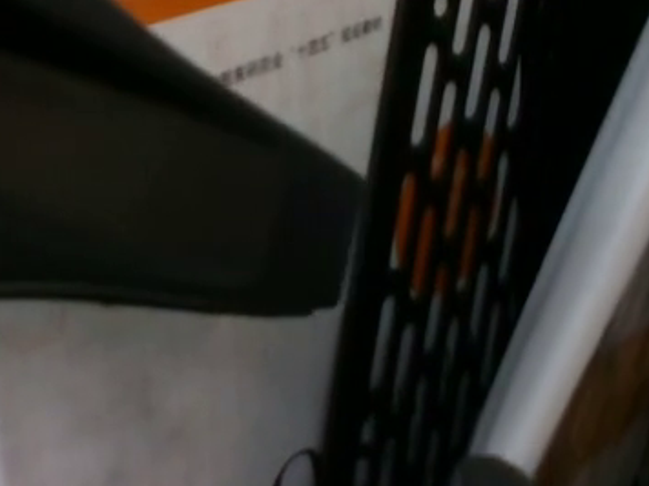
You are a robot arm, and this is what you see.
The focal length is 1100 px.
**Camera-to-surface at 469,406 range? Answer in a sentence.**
Relative to the camera, the surface at 469,406 sits at a depth of 0.365 m.

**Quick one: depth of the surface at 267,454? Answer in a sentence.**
The camera sees the surface at 267,454 at a depth of 0.288 m.

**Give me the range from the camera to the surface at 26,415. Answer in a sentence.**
In camera coordinates, the surface at 26,415 has a depth of 0.209 m.

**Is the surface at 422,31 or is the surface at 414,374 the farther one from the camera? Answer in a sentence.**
Between the surface at 422,31 and the surface at 414,374, the more distant from the lens is the surface at 414,374.

